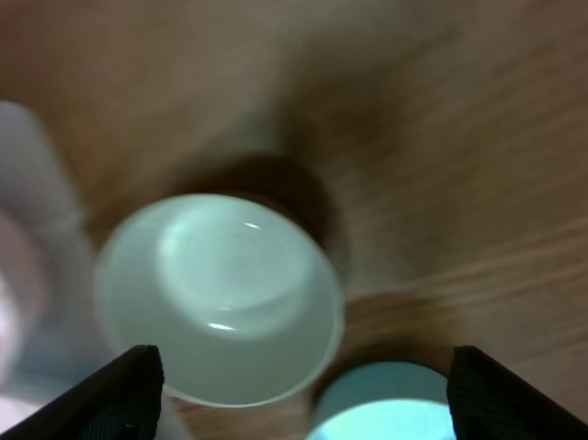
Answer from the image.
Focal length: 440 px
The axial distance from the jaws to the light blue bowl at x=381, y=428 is 13.1cm.
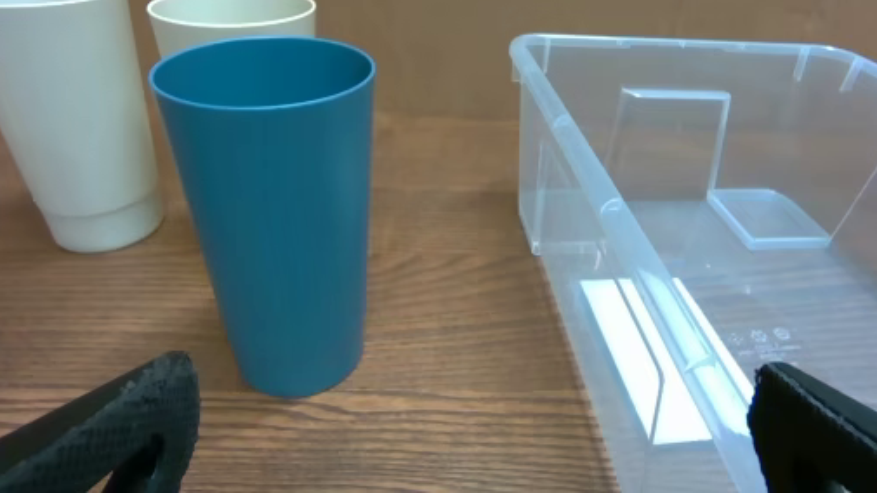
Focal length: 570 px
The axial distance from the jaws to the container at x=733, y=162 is 34.7cm.
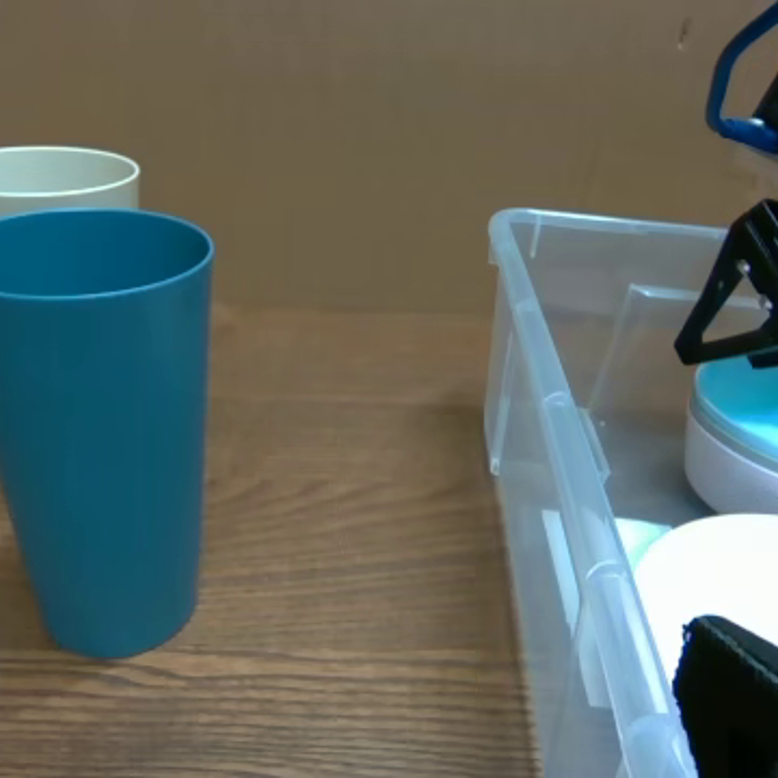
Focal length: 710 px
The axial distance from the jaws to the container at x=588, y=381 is 34.2cm.
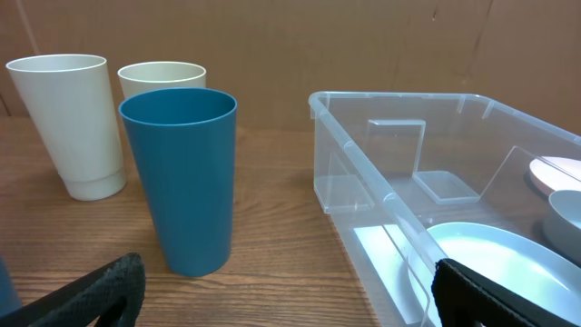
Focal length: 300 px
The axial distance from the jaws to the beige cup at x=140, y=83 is 21.7cm.
